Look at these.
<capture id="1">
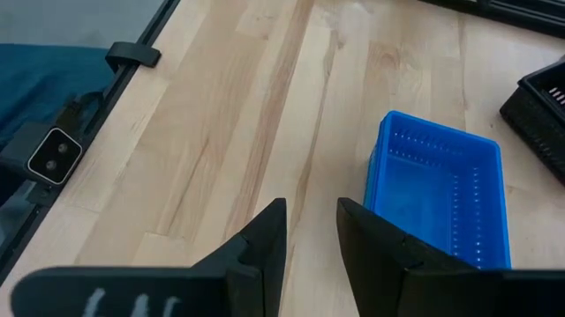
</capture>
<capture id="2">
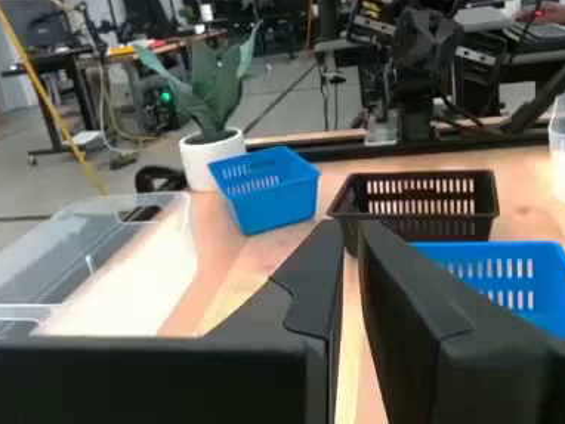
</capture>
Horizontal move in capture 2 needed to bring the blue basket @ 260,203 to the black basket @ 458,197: right.
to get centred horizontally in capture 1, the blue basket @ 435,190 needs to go left.
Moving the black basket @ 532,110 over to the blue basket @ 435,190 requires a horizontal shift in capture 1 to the left.
